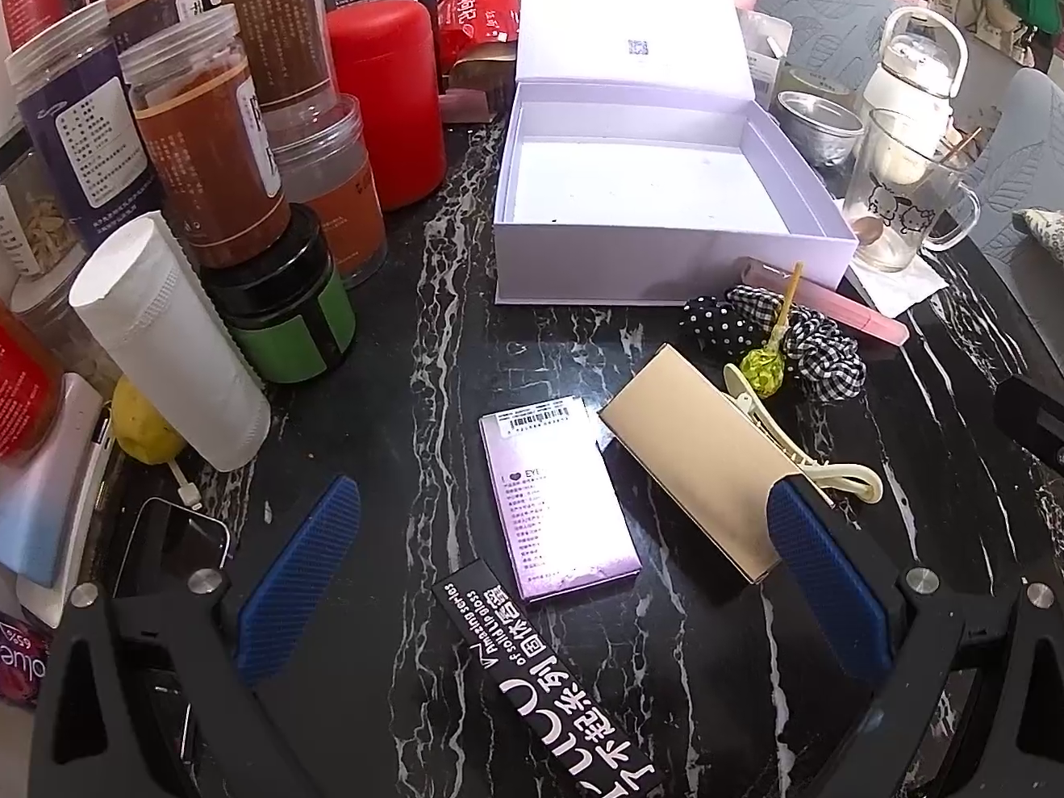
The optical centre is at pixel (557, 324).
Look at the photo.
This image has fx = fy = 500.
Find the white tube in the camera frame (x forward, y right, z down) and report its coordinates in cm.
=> [14.6, -15.6, -0.4]
